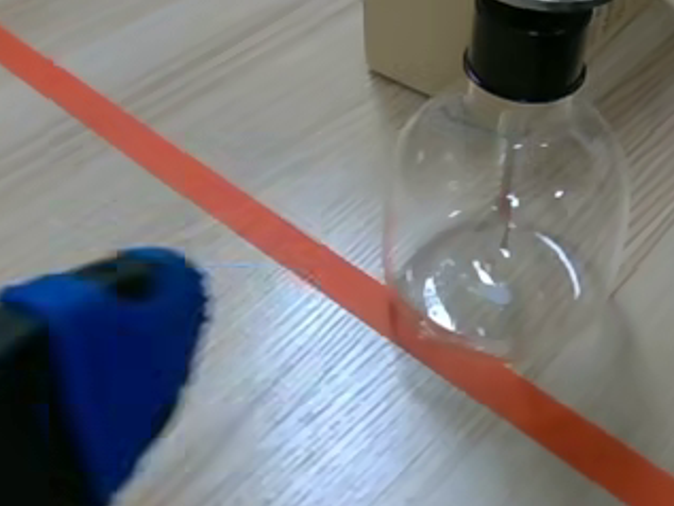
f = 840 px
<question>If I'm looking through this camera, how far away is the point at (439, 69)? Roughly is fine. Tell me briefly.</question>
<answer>The depth of the point at (439, 69) is 42 cm.</answer>
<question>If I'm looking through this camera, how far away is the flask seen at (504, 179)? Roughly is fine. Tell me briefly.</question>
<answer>The depth of the flask seen at (504, 179) is 28 cm.</answer>
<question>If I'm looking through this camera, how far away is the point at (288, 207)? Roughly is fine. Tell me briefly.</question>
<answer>The depth of the point at (288, 207) is 39 cm.</answer>
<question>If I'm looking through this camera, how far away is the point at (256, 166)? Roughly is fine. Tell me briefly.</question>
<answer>The depth of the point at (256, 166) is 41 cm.</answer>
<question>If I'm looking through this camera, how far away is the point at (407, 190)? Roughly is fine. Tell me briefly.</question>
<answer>The depth of the point at (407, 190) is 30 cm.</answer>
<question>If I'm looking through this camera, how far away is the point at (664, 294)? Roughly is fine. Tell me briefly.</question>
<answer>The depth of the point at (664, 294) is 34 cm.</answer>
